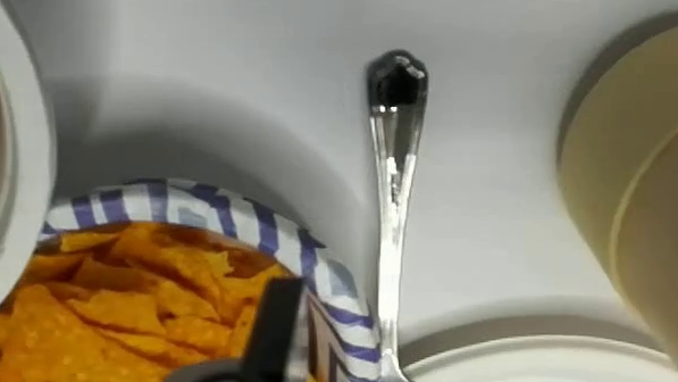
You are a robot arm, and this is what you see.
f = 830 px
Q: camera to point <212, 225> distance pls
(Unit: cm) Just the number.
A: 25.7
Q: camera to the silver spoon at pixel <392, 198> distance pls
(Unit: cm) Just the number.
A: 28.8
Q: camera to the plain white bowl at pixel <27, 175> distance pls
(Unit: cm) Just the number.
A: 20.6
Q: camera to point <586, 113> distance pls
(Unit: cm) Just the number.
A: 26.2
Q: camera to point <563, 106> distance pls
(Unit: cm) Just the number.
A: 28.1
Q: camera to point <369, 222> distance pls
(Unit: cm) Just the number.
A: 29.6
